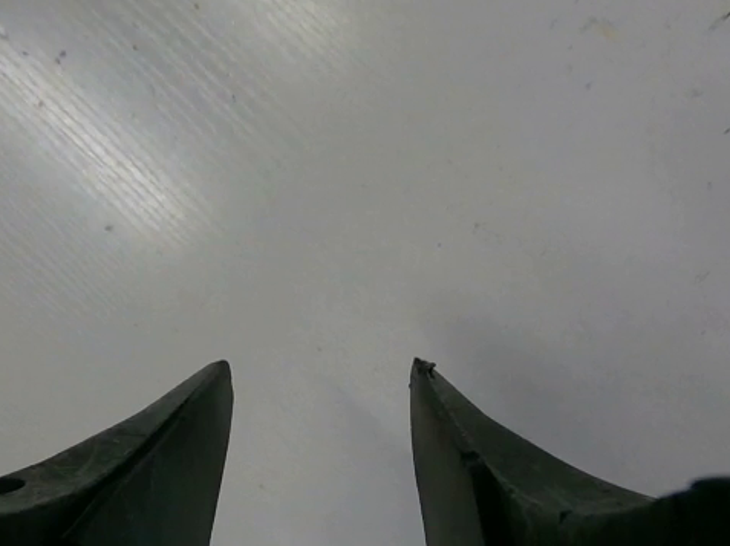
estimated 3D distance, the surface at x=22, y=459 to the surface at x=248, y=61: 218 mm
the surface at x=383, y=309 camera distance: 266 mm
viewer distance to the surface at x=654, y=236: 257 mm
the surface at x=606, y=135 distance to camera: 253 mm
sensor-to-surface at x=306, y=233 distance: 263 mm
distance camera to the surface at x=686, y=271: 259 mm
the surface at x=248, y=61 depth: 254 mm
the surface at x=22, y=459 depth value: 282 mm
